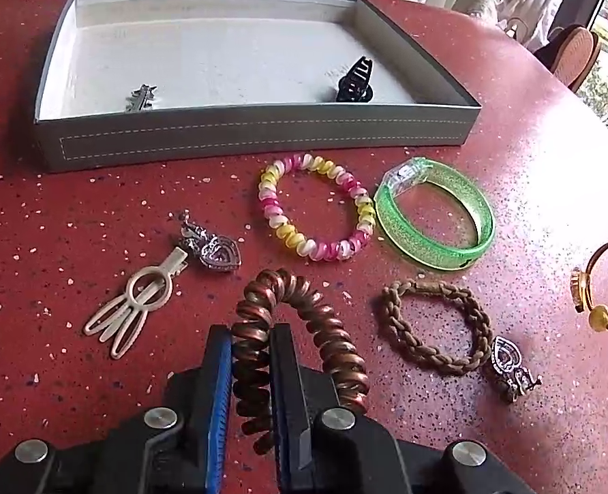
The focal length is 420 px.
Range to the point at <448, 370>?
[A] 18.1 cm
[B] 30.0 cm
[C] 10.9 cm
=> [A]
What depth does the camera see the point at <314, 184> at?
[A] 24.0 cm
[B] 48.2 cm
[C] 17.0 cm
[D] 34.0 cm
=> [A]
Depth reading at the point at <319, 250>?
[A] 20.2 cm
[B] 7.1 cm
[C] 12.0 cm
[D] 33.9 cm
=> [A]
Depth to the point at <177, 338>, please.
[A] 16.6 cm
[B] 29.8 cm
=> [A]
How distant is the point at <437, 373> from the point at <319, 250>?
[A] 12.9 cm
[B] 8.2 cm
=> [B]
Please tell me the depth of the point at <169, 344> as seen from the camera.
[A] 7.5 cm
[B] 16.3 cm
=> [B]
